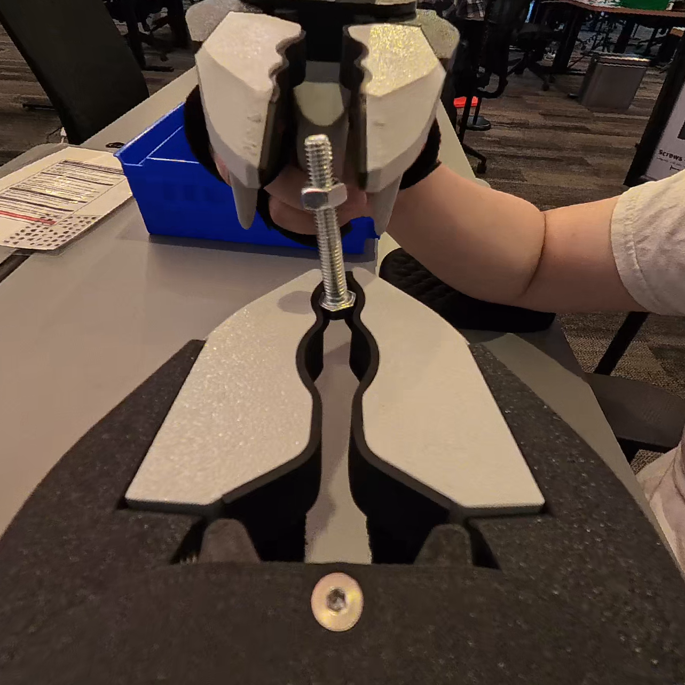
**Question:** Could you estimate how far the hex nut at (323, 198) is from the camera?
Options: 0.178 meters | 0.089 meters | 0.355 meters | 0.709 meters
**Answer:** 0.089 meters

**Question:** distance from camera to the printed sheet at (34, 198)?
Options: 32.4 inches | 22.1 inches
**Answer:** 22.1 inches

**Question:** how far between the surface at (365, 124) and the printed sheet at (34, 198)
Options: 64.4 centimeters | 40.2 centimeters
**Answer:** 64.4 centimeters

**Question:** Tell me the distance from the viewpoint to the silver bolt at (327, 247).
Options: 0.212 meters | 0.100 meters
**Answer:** 0.100 meters

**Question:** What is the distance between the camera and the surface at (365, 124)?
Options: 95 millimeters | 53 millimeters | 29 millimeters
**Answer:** 95 millimeters

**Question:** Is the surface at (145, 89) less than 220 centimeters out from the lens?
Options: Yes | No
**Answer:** Yes

